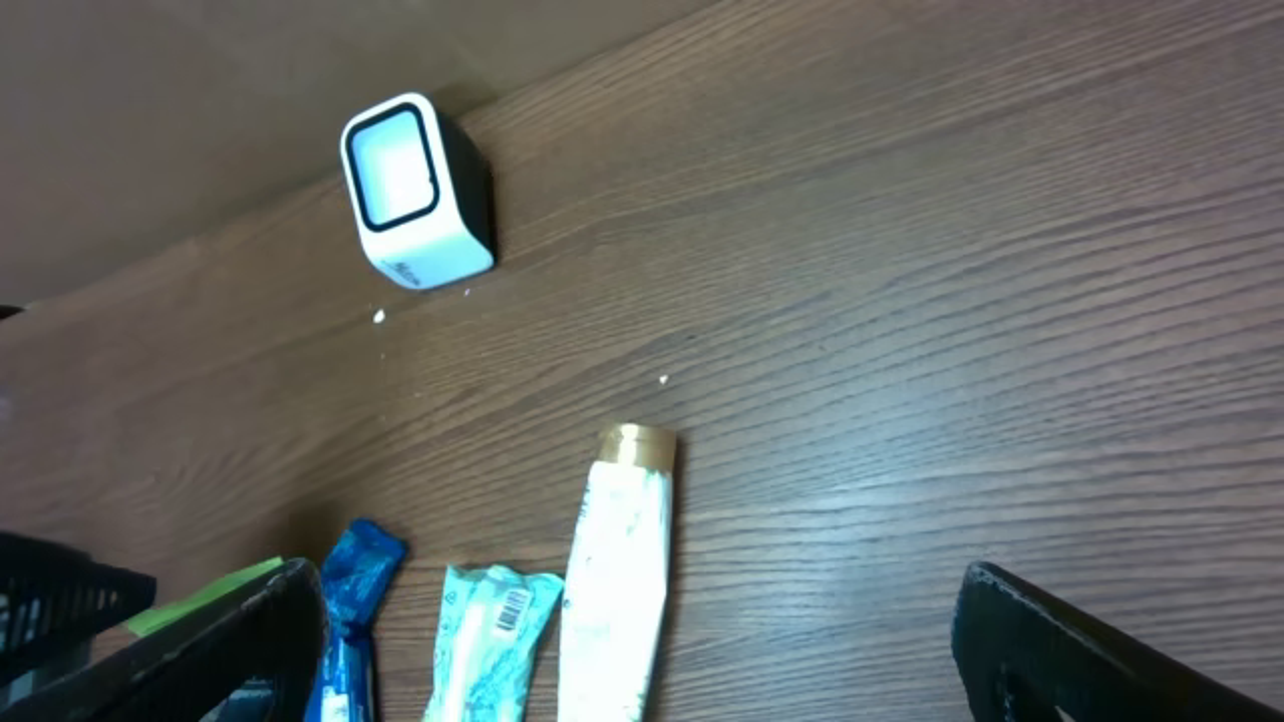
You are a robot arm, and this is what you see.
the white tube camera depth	374 millimeters
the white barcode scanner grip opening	106 millimeters
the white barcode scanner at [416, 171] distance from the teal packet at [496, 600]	305 millimeters
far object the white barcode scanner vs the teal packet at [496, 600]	the white barcode scanner
